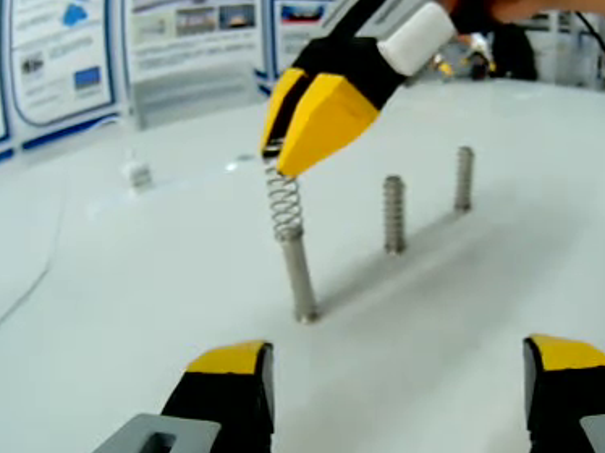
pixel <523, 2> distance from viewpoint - 142 mm
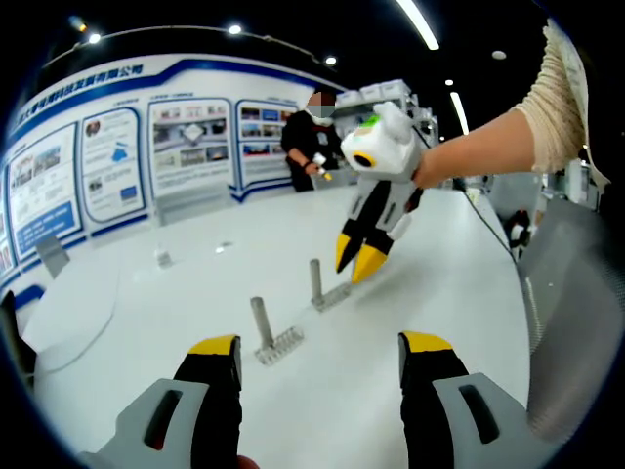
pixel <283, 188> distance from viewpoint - 2594 mm
